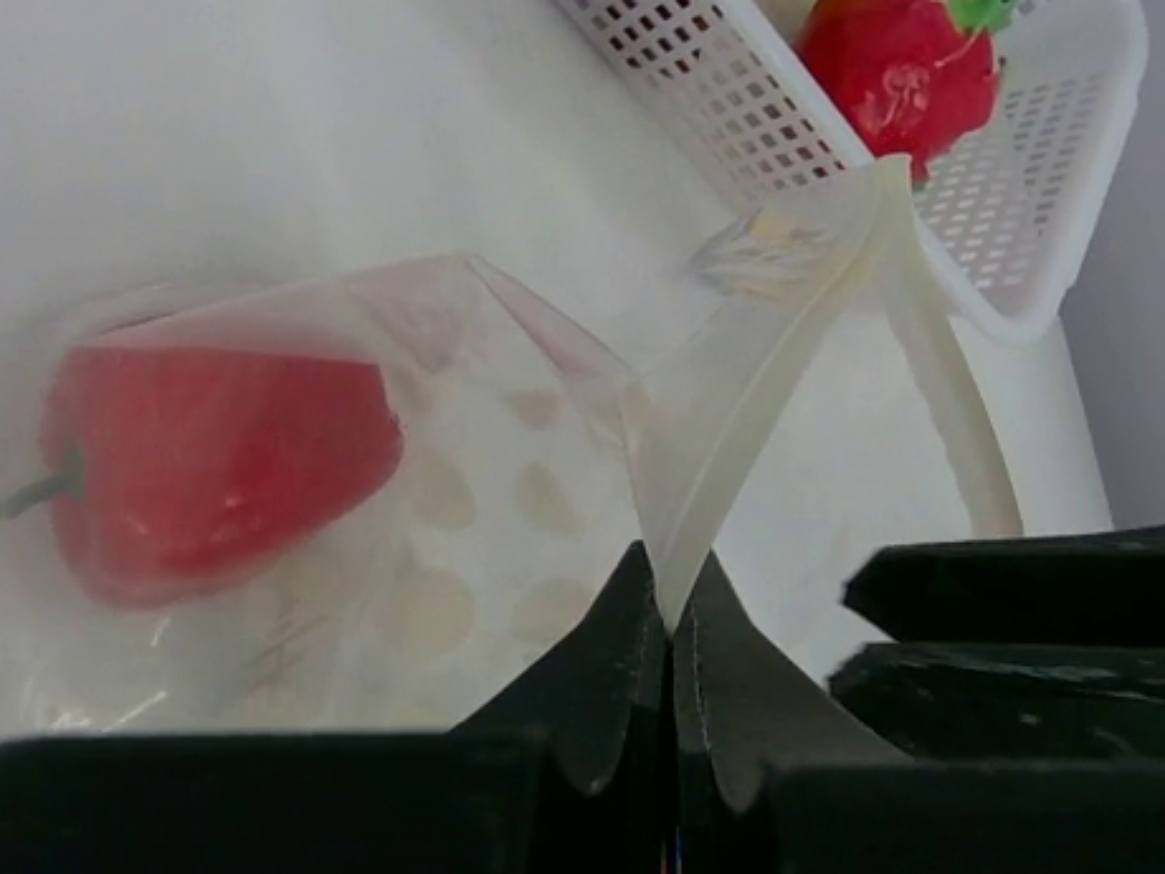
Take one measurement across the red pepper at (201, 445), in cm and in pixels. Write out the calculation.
Physical size ≈ 7.1 cm
Opposite edges: (201, 350), (201, 594)
Size in the image = 594 − 350 = 244 px
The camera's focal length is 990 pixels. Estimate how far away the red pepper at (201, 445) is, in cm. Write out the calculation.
Distance from the camera = focal length × physical size ÷ size in the image = 990 × 7.1 ÷ 244 = 28.8 cm
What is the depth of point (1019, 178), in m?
0.484
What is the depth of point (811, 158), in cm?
38.4
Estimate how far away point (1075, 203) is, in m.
0.449
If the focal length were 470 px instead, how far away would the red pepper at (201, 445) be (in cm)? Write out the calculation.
Distance from the camera = focal length × physical size ÷ size in the image = 470 × 7.1 ÷ 244 = 13.7 cm
